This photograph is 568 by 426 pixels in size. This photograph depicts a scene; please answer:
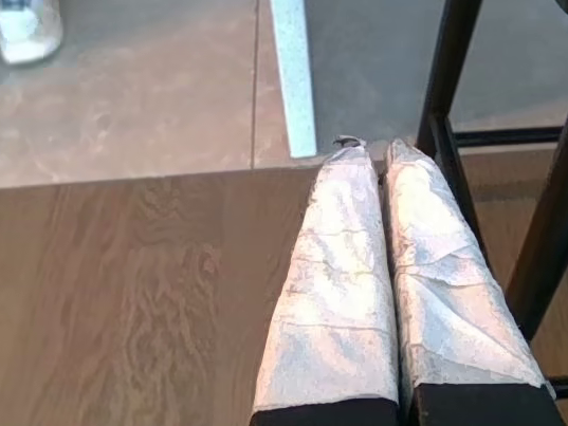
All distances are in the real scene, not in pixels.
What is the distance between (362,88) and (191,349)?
1.781 feet

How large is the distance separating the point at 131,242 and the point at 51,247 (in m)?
0.115

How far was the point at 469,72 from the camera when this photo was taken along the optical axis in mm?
1162

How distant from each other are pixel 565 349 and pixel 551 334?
0.079 ft

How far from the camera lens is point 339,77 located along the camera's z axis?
1.184 metres

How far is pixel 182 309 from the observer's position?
2.978ft

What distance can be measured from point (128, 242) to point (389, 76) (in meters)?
0.524

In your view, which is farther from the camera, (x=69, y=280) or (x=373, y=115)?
(x=373, y=115)

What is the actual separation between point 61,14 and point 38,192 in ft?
1.632

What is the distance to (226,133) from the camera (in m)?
1.117

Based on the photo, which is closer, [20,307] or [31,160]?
[20,307]

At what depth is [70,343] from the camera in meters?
0.890

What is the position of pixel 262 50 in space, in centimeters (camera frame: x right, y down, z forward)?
(-3.5, -29.7, 125.2)

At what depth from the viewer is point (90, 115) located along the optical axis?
1176 millimetres

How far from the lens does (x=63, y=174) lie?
1086 millimetres

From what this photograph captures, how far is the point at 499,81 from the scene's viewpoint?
44.86 inches

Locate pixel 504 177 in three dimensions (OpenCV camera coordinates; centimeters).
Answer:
(33.0, -5.4, 100.6)

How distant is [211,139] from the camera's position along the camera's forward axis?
3.648 ft

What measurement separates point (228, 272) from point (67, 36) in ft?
2.200

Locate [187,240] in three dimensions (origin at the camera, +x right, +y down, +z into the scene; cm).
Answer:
(-13.3, 3.9, 98.1)
